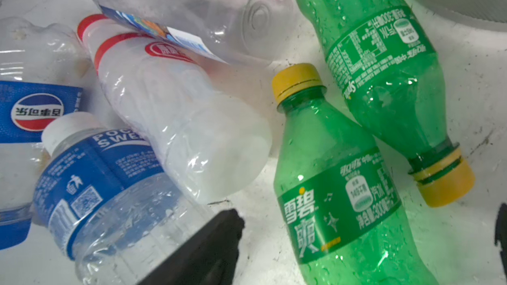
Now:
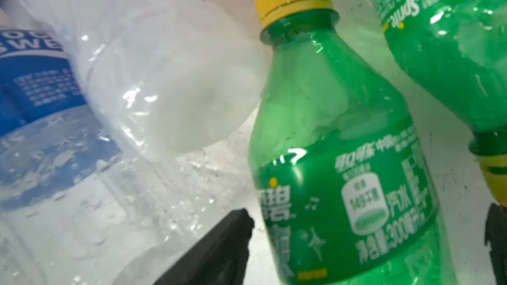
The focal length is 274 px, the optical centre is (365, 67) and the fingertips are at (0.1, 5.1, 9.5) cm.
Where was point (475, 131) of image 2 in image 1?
[408, 158]
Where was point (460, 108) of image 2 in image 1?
[396, 144]
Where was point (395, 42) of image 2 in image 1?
[350, 106]
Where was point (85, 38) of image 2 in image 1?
[164, 130]
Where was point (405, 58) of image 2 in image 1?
[357, 116]
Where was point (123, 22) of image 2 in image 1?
[186, 118]
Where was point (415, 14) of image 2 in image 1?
[354, 91]
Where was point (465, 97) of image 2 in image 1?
[397, 137]
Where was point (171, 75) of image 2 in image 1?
[215, 146]
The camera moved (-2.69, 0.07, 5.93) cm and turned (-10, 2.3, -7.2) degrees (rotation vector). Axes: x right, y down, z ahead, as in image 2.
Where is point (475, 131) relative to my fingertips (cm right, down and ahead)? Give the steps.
In image 1: (408, 158)
Lens distortion: small
With the camera's turn undone = (408, 158) rotated by (10, -2.3, 7.2) degrees = (387, 111)
Shift in x = 387 - 475 = -88 px
Pixels from centre = 387 - 365 = 22 px
Depth = (focal length × move right - pixels from centre × move ahead) / shift = (274 × (-2.69) - 22 × 5.93) / (-88) = (-737.06 - 130.46) / (-88) = -867.52 / (-88) = 9.9 cm
Right of the camera ≈ 4.0 cm
Down from the camera ≈ 2.1 cm
From the fingertips = (right, down, depth) - fingertips = (4.0, 2.1, 9.9) - (0.1, 5.1, 9.5) = (3.9, -3.0, 0.4) cm
If I closed now, would that point be between the fingertips? no
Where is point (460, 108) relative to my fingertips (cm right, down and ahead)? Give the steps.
In image 1: (396, 144)
Lens distortion: small
With the camera's turn undone = (396, 144) rotated by (10, -2.3, 7.2) degrees = (377, 97)
Shift in x = 377 - 460 = -83 px
Pixels from centre = 377 - 365 = 12 px
Depth = (focal length × move right - pixels from centre × move ahead) / shift = (274 × (-2.69) - 12 × 5.93) / (-83) = (-737.06 - 71.16) / (-83) = -808.22 / (-83) = 9.7 cm
Right of the camera ≈ 3.4 cm
Down from the camera ≈ 1.3 cm
From the fingertips = (right, down, depth) - fingertips = (3.4, 1.3, 9.7) - (0.1, 5.1, 9.5) = (3.3, -3.8, 0.2) cm
If I closed now, would that point be between the fingertips? no
